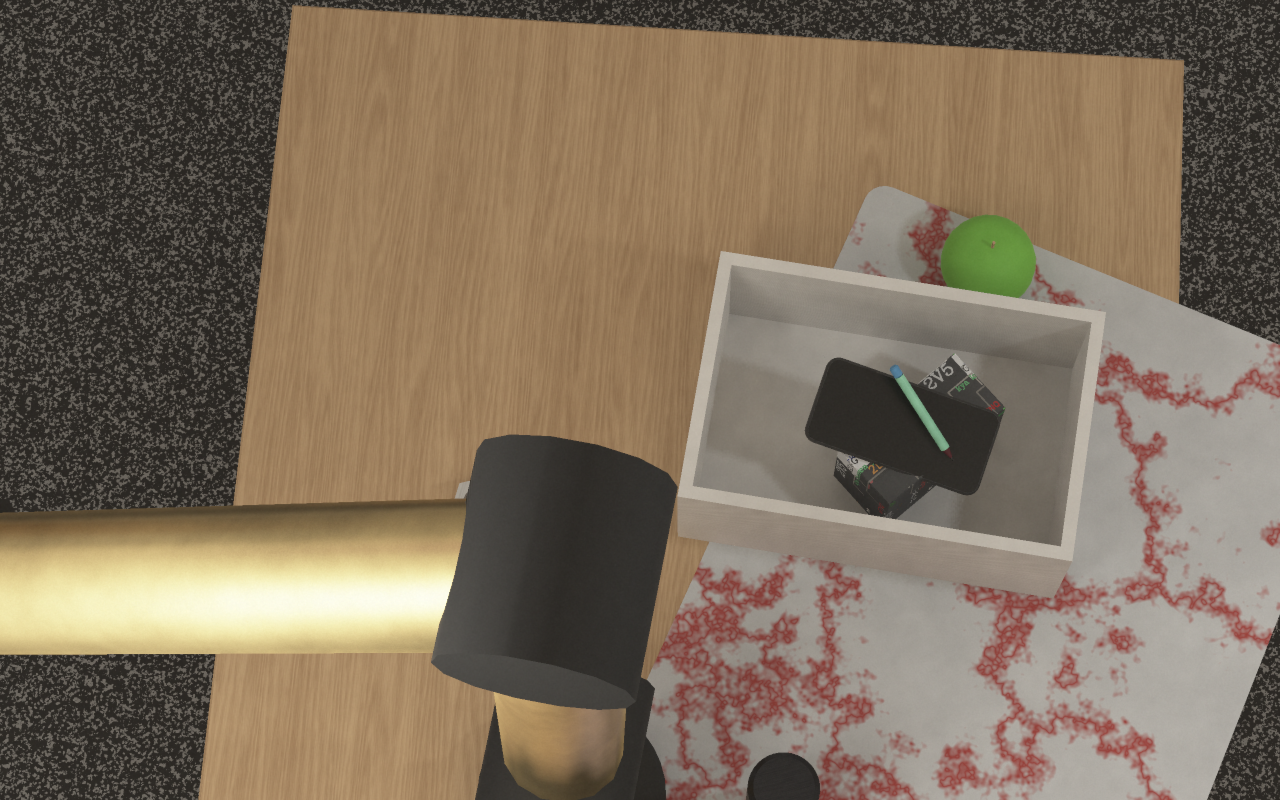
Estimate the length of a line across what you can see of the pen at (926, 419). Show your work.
Actual span ≈ 8.9 cm
Edge pixels: (893, 366), (952, 460)
Apparent span = √((952 − 893)² + (460 − 366)²) = 111 px
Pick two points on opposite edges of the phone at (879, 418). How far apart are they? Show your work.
Actual span ≈ 14.2 cm
Edge pixels: (816, 396), (989, 456)
Apparent span = √((989 − 816)² + (456 − 396)²) = 183 px
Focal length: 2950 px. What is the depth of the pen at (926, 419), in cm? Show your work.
Depth = focal length × actual span / apparent span = 2950 × 8.9 / 111 = 236.5 cm
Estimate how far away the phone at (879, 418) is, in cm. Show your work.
Depth = focal length × actual span / apparent span = 2950 × 14.2 / 183 = 228.9 cm
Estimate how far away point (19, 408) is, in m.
3.130
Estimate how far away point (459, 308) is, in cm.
240.5
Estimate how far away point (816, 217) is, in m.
2.424
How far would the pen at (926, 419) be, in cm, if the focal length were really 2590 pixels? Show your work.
Depth = focal length × actual span / apparent span = 2590 × 8.9 / 111 = 207.7 cm
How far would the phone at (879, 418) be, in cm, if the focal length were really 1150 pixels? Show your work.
Depth = focal length × actual span / apparent span = 1150 × 14.2 / 183 = 89.2 cm
